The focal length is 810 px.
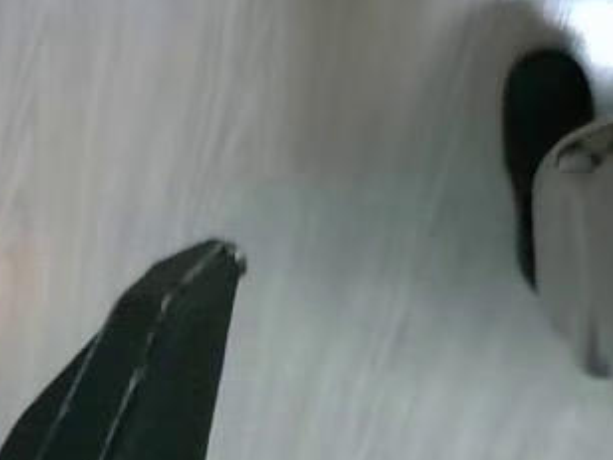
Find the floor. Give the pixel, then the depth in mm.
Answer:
(18, 62), 631 mm

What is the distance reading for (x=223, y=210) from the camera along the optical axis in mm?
638

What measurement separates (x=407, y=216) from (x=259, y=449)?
0.237m

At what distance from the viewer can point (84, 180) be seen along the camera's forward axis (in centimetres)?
64.8

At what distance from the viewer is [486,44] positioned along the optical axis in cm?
55.9

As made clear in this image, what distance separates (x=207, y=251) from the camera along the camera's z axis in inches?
4.23

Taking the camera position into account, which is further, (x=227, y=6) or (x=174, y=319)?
(x=227, y=6)

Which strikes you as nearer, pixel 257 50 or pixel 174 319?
pixel 174 319

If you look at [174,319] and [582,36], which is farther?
[582,36]

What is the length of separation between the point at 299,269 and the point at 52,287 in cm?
19.6

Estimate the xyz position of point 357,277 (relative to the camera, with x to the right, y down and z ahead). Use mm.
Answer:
(40, 36, 637)

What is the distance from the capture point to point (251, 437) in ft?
2.302

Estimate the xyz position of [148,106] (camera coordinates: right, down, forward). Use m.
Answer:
(-0.116, -0.092, 0.619)

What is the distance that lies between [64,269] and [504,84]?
369 mm

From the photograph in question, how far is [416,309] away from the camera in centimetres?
63.7

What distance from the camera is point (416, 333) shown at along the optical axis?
0.644m

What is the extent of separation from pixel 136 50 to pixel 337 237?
20.2 centimetres

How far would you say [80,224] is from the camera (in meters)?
0.660
